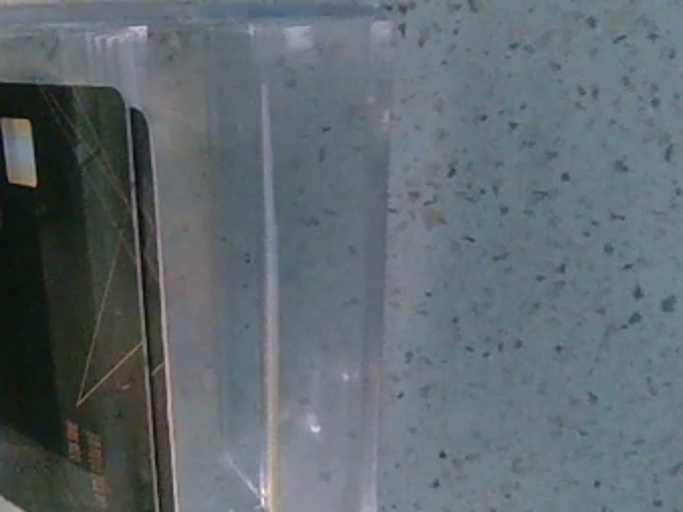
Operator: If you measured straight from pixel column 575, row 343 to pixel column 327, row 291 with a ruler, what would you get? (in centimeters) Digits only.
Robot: 6.5
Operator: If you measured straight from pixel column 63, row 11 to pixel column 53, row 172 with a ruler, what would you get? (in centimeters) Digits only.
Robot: 5.0
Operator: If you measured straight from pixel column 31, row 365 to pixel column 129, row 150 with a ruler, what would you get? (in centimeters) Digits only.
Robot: 5.1
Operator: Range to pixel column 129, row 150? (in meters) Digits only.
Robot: 0.110
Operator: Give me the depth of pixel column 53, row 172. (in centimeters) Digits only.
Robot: 12.1
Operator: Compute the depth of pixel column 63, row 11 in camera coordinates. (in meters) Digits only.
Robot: 0.155
